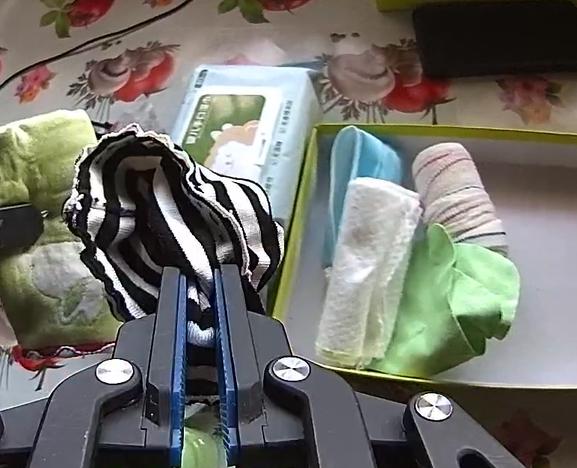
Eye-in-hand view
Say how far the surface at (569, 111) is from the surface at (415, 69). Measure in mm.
132 mm
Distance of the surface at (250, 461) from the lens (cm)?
7.6 cm
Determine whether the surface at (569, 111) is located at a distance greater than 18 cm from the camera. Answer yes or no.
Yes
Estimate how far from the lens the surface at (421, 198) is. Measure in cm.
26.7 cm
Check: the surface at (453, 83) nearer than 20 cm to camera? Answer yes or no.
No
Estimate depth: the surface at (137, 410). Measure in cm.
7.6 cm
